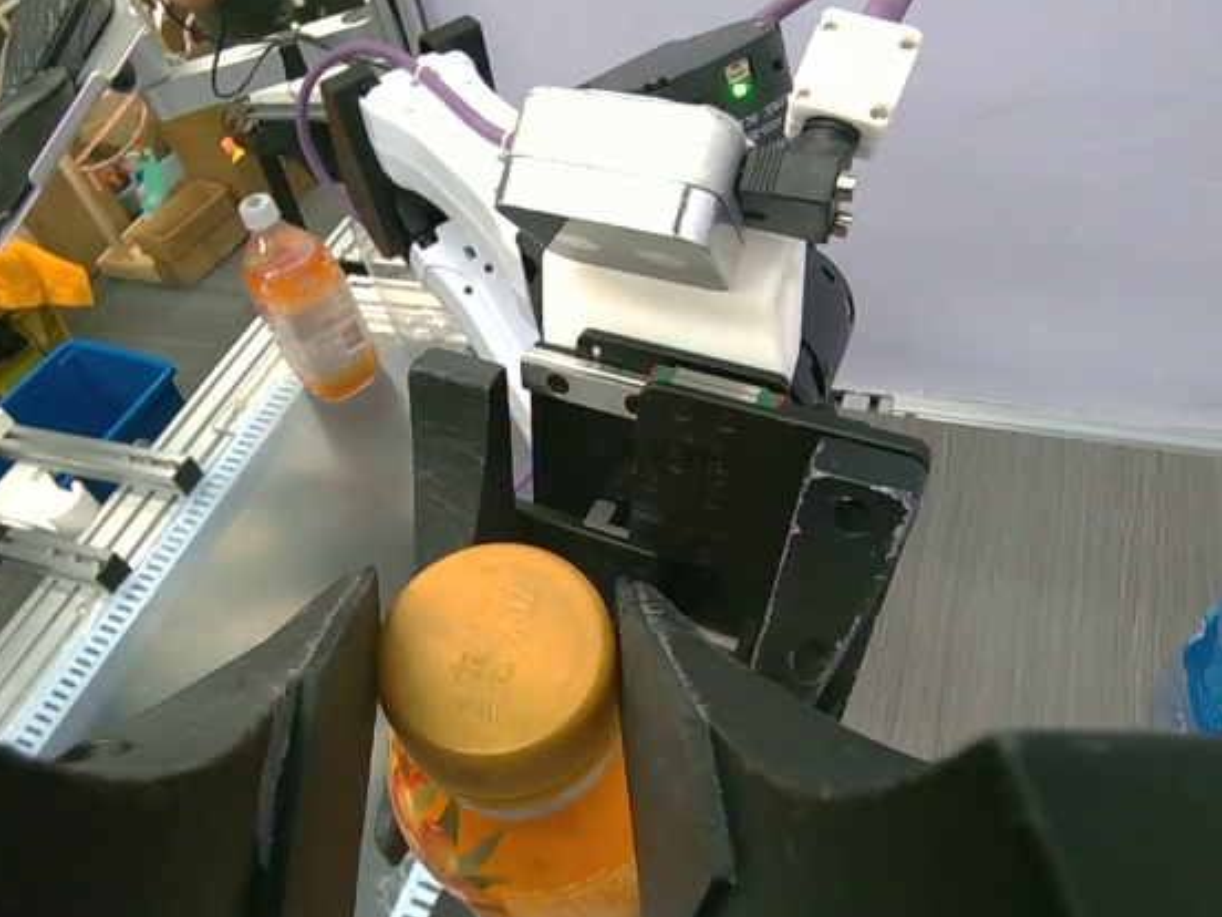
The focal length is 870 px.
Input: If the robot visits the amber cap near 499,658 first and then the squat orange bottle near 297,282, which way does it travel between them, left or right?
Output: left
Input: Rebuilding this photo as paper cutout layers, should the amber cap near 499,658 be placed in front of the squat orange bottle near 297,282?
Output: yes
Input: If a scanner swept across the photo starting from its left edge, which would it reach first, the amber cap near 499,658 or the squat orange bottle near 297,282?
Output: the squat orange bottle
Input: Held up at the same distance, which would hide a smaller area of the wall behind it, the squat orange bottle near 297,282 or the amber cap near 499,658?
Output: the amber cap
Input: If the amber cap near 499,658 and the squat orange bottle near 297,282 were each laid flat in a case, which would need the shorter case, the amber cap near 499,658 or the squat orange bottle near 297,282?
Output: the amber cap
